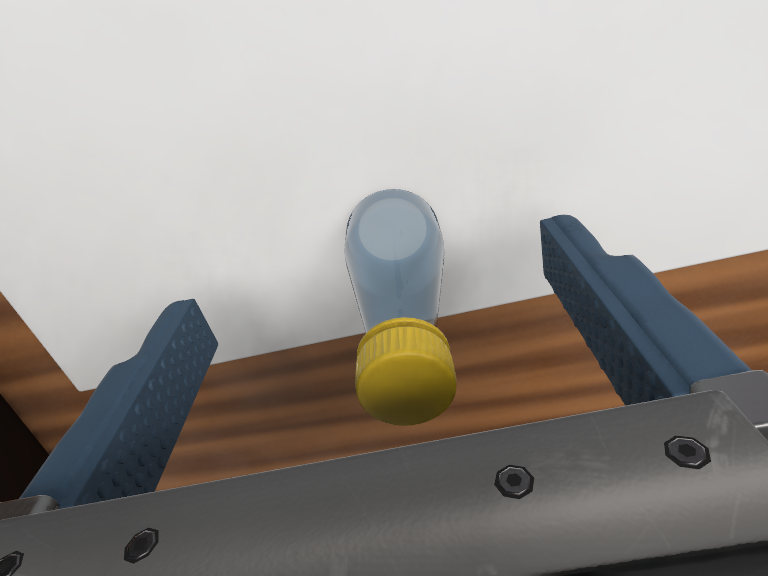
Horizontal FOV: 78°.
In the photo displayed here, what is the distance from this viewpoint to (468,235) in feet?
0.624

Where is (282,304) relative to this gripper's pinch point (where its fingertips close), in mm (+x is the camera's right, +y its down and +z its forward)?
(-39, 8, 51)

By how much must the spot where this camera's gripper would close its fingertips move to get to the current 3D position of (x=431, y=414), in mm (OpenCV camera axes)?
(17, 31, -39)

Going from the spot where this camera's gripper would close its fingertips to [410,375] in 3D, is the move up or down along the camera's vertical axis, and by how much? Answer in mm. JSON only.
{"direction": "down", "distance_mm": 21}

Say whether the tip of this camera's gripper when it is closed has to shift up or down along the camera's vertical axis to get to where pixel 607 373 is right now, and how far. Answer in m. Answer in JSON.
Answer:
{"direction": "down", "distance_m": 0.021}

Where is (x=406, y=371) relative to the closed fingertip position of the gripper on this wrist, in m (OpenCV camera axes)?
(0.010, 0.020, -0.046)

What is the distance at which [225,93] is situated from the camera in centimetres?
16.1

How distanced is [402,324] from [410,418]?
2.3cm

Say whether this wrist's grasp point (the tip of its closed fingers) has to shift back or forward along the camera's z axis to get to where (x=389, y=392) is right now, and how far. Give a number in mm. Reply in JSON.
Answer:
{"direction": "back", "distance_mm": 43}

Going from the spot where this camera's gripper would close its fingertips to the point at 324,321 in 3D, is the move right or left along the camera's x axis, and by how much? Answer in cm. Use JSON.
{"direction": "left", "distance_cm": 2.1}

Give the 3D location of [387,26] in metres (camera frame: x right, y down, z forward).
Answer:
(0.001, -0.083, 0.151)

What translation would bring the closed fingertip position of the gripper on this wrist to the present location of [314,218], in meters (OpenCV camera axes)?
(-0.022, -0.026, 0.030)

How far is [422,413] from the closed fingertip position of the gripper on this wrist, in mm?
52

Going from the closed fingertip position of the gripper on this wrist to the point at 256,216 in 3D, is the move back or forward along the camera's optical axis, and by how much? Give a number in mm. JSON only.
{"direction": "forward", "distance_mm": 30}

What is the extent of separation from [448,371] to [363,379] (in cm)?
1.9

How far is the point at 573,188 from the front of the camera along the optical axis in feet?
0.593

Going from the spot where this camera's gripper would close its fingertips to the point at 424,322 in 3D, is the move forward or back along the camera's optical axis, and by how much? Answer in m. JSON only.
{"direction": "back", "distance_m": 0.038}

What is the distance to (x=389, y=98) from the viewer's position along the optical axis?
163mm

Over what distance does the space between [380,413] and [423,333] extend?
0.87 inches

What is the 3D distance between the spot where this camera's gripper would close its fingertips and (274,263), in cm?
5.7
